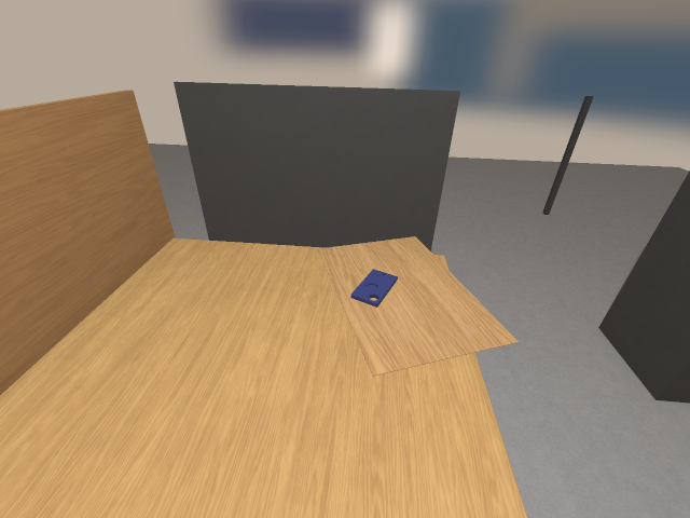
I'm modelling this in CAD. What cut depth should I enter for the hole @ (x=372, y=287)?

approximately 0.005 m

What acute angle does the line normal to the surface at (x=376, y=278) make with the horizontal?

approximately 89 degrees

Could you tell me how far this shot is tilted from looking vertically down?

approximately 58 degrees

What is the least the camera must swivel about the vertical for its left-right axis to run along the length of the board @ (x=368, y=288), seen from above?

approximately 61 degrees

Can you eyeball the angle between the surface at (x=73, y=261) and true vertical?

approximately 0 degrees

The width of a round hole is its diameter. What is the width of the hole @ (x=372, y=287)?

approximately 0.040 m

